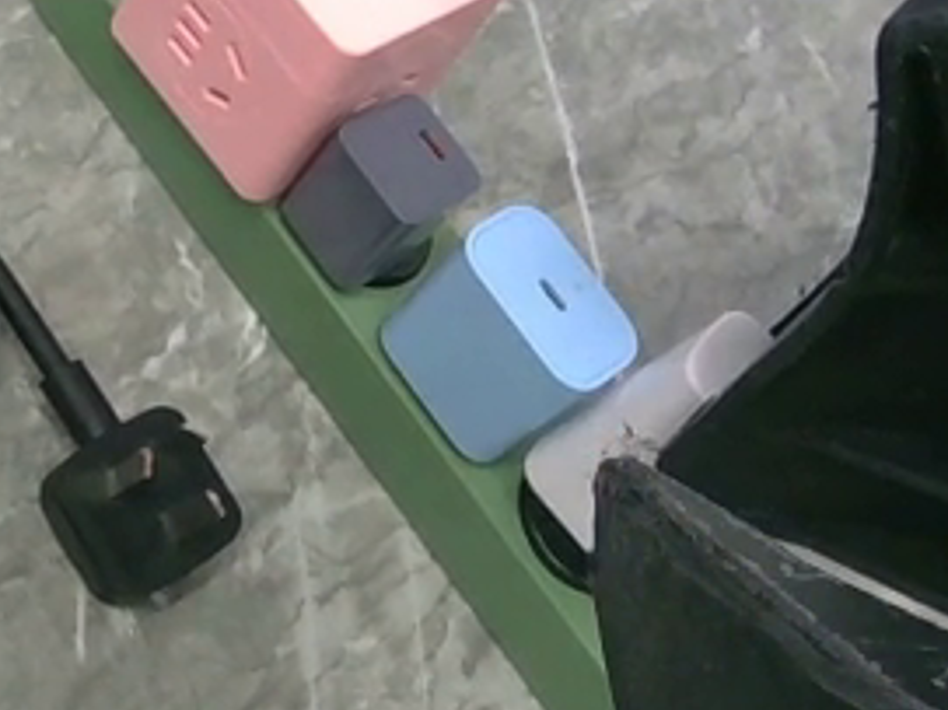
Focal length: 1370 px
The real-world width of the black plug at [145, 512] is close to 37 millimetres.
